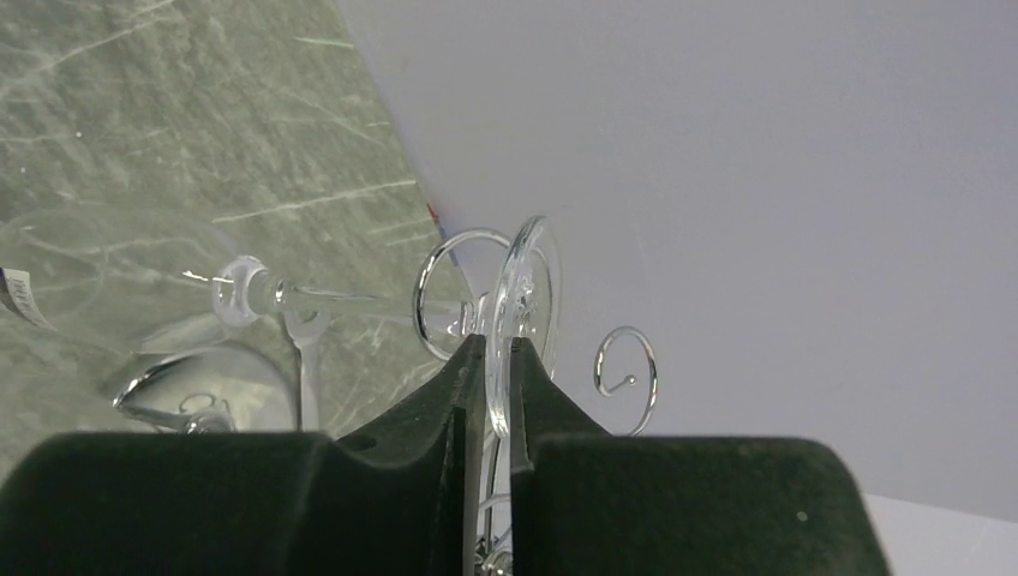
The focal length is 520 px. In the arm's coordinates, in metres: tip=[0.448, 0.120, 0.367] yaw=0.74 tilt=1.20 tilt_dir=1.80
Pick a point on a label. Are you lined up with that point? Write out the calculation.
Label: pixel (16, 281)
Spot straight below the gripper: (122, 334)
Offset right in the picture ~ -0.059 m
Offset up in the picture ~ 0.033 m
Picture right, in the arm's axes = (cos(yaw), sin(yaw)) = (cos(0.74), sin(0.74)) = (0.738, 0.674)
Picture up, in the arm's axes = (-sin(yaw), cos(yaw)) = (-0.674, 0.738)
Move = offset right * picture right + offset up * picture up = -0.059 * (0.738, 0.674) + 0.033 * (-0.674, 0.738) = (-0.066, -0.015) m
Goal = tip + move = (0.448, 0.120) + (-0.066, -0.015) = (0.382, 0.105) m
Length of the move = sqrt((-0.066)**2 + (-0.015)**2) = 0.068 m
Lined up (within 0.02 m)? 0.068 >= 0.02, so no
